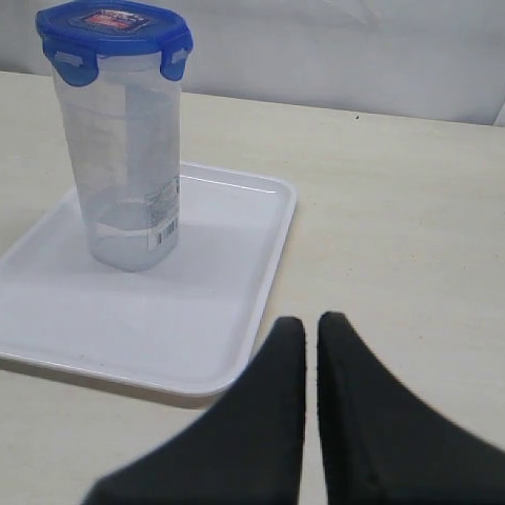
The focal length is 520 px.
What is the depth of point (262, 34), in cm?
64.6
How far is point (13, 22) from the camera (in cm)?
64.8
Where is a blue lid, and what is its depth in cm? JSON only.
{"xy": [77, 31], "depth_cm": 28.0}
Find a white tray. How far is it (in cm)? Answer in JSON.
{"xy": [170, 328], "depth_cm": 35.8}
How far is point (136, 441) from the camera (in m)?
0.29
